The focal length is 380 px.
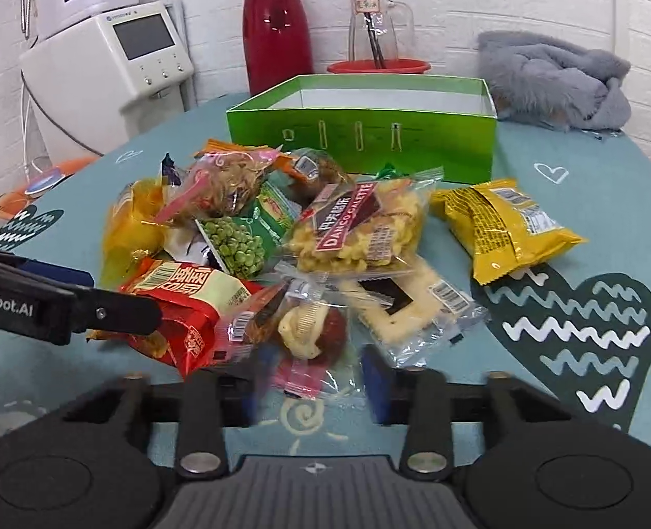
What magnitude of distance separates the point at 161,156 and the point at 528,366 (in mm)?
534

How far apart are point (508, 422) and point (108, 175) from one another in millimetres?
578

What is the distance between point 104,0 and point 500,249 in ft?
2.96

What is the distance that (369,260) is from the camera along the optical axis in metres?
0.22

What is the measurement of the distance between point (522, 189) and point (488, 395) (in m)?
0.32

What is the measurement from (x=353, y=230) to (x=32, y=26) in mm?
1175

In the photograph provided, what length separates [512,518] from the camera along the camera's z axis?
0.135 feet

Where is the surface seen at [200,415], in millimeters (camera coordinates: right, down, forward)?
(-25, 30, 70)

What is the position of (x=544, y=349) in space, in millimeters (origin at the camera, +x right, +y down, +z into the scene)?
(124, 48, 190)

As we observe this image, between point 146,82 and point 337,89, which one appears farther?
point 146,82

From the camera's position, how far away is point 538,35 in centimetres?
52.5

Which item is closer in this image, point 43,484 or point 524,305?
point 43,484

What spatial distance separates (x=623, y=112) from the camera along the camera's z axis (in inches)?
18.51

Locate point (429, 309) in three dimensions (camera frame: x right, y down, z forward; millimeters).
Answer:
(59, 25, 212)

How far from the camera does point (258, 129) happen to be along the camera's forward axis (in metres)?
0.39

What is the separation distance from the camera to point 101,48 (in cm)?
61.9

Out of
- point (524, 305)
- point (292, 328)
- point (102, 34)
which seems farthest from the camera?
point (102, 34)

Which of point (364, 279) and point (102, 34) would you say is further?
point (102, 34)

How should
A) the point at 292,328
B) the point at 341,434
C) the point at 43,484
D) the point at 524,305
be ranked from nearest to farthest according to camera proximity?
the point at 43,484, the point at 341,434, the point at 292,328, the point at 524,305

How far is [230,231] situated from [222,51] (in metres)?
0.76

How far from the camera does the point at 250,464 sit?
0.06 m

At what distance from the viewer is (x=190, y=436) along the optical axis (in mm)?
63

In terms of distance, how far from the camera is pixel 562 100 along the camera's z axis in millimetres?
445
